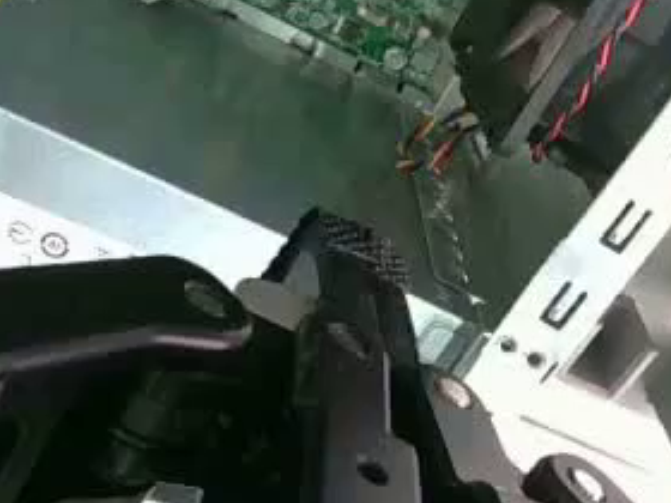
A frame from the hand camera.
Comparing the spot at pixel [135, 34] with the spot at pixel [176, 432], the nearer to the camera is the spot at pixel [176, 432].
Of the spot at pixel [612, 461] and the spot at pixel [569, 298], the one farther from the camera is the spot at pixel [612, 461].
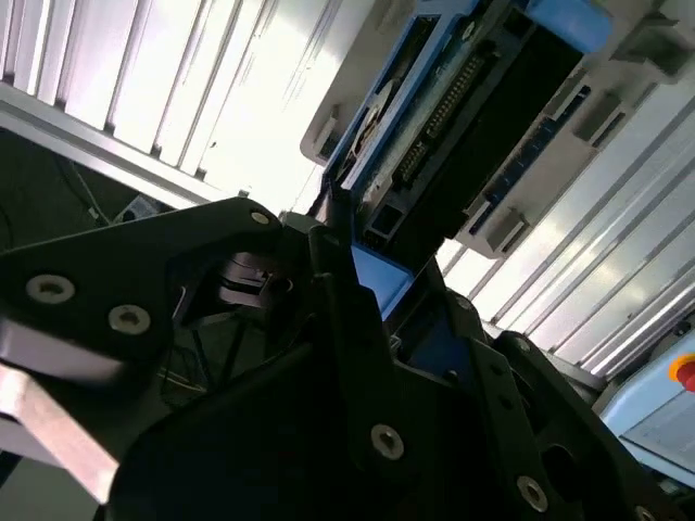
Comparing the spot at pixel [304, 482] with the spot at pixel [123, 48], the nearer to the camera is the spot at pixel [304, 482].
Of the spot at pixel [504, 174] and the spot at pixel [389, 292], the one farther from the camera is the spot at pixel [504, 174].
